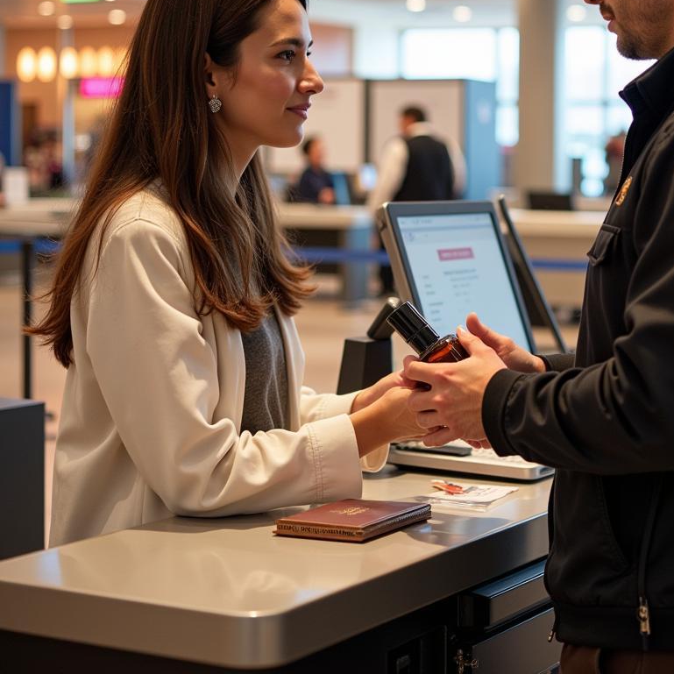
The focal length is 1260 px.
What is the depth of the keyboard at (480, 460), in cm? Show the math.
Endpoints: (389, 451), (552, 470)
Actual size: about 28.8 cm
Size in the image = sqrt((552 - 389)^2 + (470 - 451)^2) = 164 px
Depth = focal length * actual size / size in the image = 1260 * 28.8 / 164 = 221.3 cm
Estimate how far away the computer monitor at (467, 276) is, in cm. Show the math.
Endpoints: (486, 201), (527, 351)
Actual size: about 30.2 cm
Size in the image = sqrt((527 - 486)^2 + (351 - 201)^2) = 156 px
Depth = focal length * actual size / size in the image = 1260 * 30.2 / 156 = 243.9 cm
